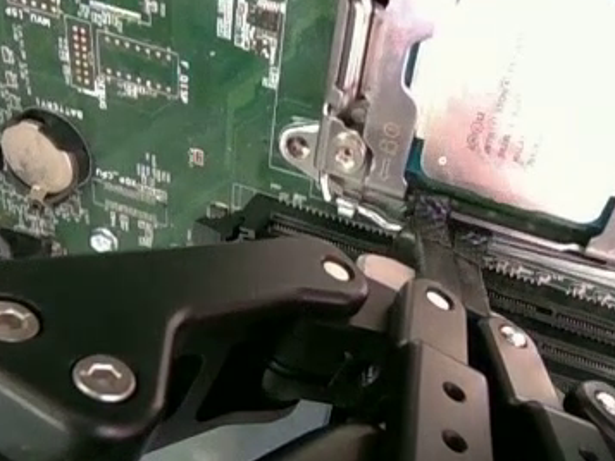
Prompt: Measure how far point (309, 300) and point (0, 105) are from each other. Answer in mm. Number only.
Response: 121

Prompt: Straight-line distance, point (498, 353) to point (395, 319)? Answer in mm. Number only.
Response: 19

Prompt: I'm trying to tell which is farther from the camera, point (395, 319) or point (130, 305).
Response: point (395, 319)

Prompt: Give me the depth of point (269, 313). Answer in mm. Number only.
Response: 98

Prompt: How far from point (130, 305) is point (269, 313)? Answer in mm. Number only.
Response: 21

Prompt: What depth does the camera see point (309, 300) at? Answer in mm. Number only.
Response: 101

